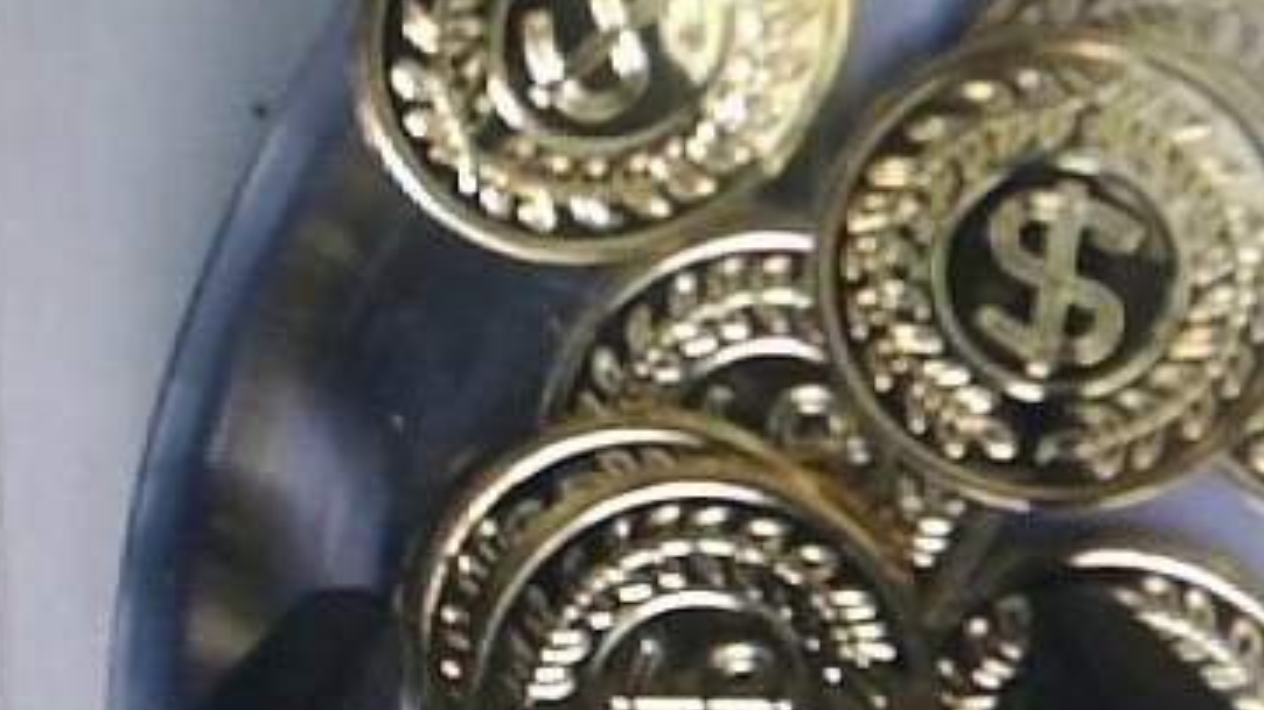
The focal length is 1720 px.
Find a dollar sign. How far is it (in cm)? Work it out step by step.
Pixel: (1069, 215)
Endpoints: (1036, 374), (1078, 183)
Size in pixels = √((1078 - 1036)² + (374 - 183)²) = 196 px
True size ≈ 1.4 cm
Distance from the camera = focal length · true size / size in pixels = 1720 · 1.4 / 196 = 12.3 cm
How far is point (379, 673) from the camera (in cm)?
10.9
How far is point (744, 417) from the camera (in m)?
0.13
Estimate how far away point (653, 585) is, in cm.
12.6
